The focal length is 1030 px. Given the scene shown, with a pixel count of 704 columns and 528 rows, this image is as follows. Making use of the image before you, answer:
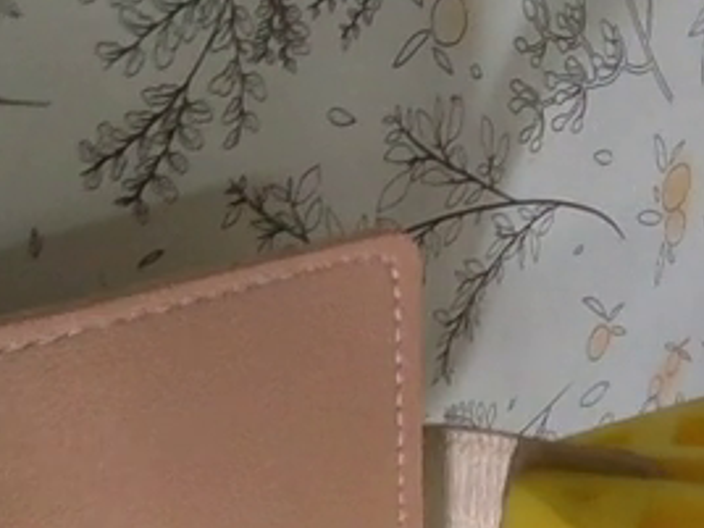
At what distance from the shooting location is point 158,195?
0.436 feet

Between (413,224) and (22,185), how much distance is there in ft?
0.231

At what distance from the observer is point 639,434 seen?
15.4 cm

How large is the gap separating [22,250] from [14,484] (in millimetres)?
28

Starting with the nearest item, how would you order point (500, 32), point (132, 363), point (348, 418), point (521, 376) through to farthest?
point (132, 363) → point (348, 418) → point (500, 32) → point (521, 376)

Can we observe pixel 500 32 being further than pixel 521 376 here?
No

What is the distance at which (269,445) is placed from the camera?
0.128 m

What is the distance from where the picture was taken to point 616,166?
21.4cm

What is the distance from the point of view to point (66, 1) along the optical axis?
0.388 feet

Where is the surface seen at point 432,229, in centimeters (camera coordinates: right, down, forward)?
(1.4, -0.6, 17.4)

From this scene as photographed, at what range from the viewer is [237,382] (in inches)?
4.85

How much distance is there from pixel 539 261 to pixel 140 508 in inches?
4.18

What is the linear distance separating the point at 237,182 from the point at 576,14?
8.5 cm

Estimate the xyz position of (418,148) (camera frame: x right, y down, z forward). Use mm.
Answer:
(11, -19, 168)

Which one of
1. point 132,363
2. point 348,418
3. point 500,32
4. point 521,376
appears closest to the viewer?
point 132,363

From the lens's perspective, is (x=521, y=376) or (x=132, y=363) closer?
(x=132, y=363)

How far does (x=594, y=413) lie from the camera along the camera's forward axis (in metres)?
0.231

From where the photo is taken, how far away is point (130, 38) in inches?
4.93

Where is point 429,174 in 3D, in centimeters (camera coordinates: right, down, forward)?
(1.3, -1.5, 17.1)

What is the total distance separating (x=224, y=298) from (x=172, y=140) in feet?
0.083

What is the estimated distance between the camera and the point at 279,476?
131 millimetres
